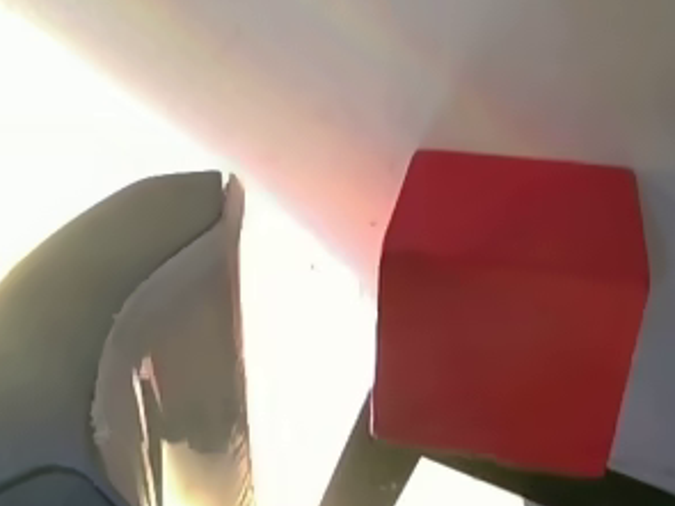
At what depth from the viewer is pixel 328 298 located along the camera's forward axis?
19.9cm

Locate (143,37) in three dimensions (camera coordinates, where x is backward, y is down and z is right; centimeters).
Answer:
(-17.7, -4.3, -3.9)

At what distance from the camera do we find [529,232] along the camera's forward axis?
0.149m

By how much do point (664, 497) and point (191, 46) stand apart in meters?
0.143

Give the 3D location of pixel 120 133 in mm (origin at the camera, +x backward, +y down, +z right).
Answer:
(-189, -26, -47)

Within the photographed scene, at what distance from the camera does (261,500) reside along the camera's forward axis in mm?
237

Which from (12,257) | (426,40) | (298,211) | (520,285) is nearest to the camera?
(520,285)

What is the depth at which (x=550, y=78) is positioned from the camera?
165mm

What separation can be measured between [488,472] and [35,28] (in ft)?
0.470

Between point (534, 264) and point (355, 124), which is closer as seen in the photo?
point (534, 264)

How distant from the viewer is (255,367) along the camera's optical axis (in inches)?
8.40

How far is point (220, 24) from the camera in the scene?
17.2 centimetres

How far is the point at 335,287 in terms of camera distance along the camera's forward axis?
197mm

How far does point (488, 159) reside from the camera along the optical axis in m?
0.172

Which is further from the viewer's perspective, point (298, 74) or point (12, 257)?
point (12, 257)

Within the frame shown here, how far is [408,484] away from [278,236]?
0.240 feet

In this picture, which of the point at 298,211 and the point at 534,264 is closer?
the point at 534,264

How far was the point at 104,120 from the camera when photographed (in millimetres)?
188

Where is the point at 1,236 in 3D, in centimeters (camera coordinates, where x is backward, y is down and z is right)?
(-21.0, -0.4, -8.2)

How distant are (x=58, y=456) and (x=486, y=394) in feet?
0.304

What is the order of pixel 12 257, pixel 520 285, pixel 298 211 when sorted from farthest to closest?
pixel 12 257 → pixel 298 211 → pixel 520 285

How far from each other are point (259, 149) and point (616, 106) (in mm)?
68
